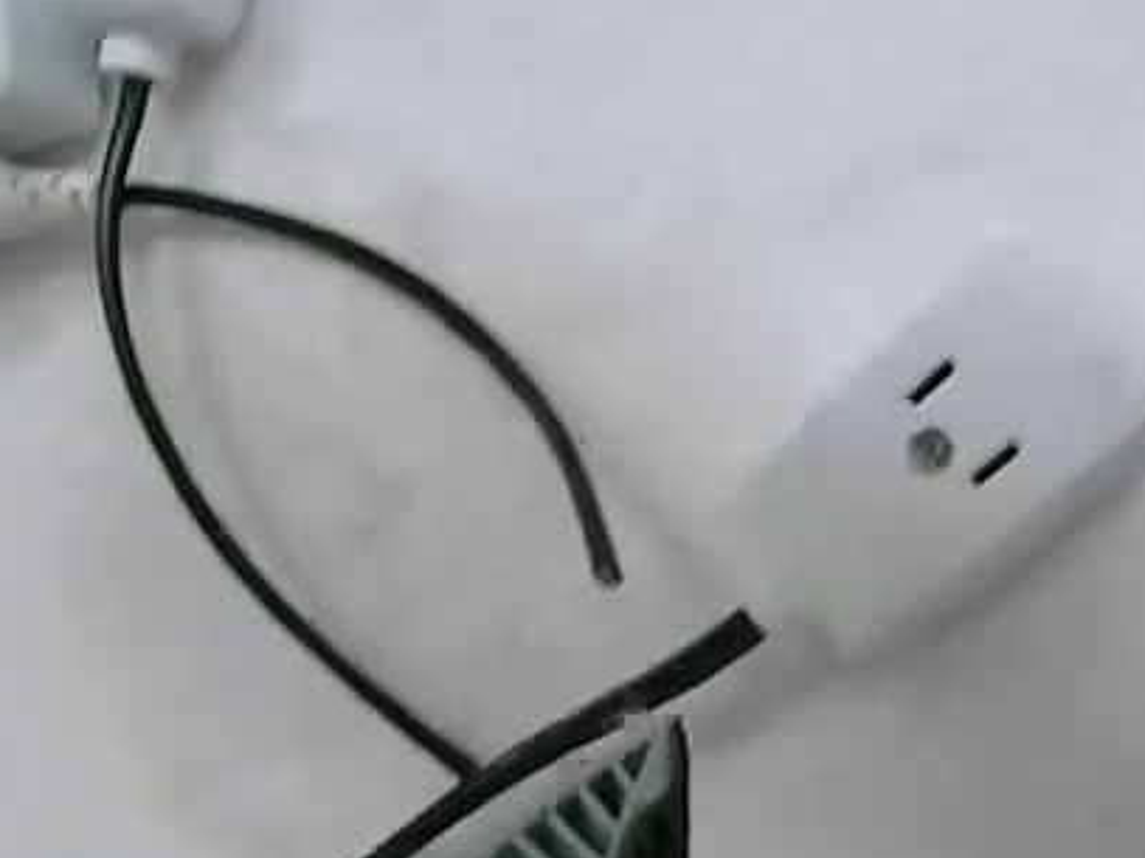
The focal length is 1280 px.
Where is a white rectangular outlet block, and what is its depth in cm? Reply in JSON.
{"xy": [1014, 406], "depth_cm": 14.7}
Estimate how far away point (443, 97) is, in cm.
17.2
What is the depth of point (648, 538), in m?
0.169
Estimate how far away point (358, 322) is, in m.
0.178
